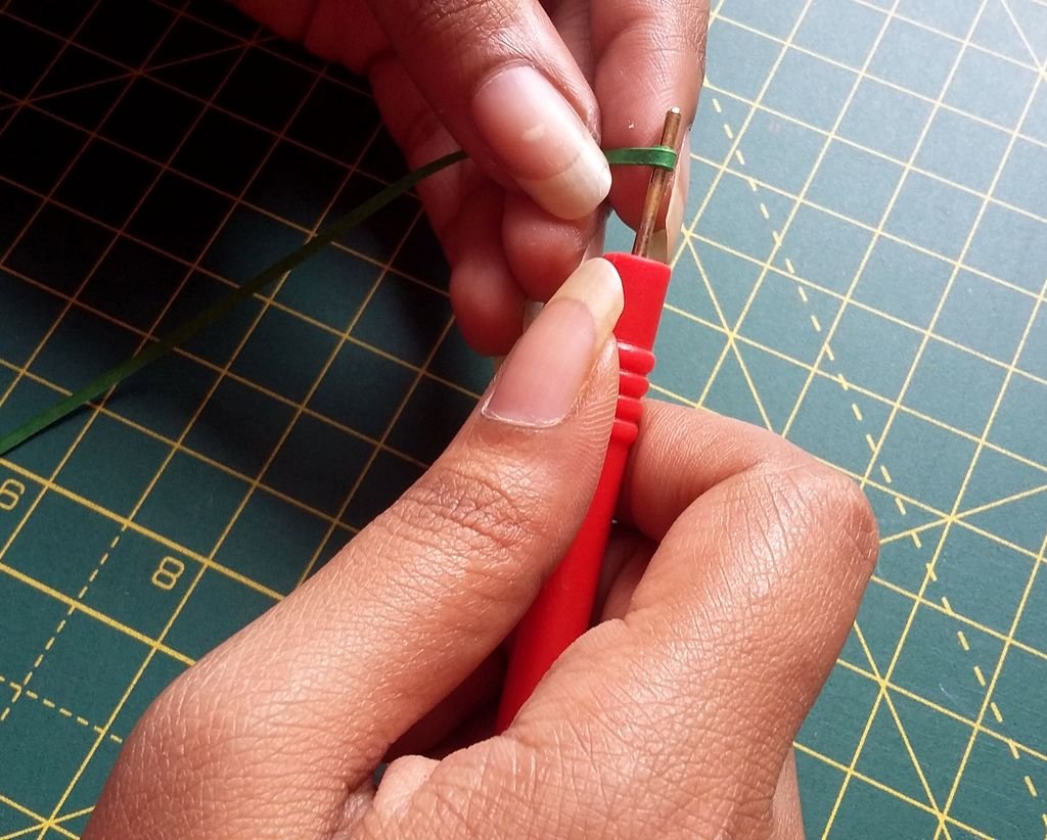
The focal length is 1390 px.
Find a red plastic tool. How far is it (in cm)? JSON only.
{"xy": [593, 534], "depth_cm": 13.2}
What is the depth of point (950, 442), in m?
0.169
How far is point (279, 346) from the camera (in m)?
0.170
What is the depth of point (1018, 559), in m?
0.165
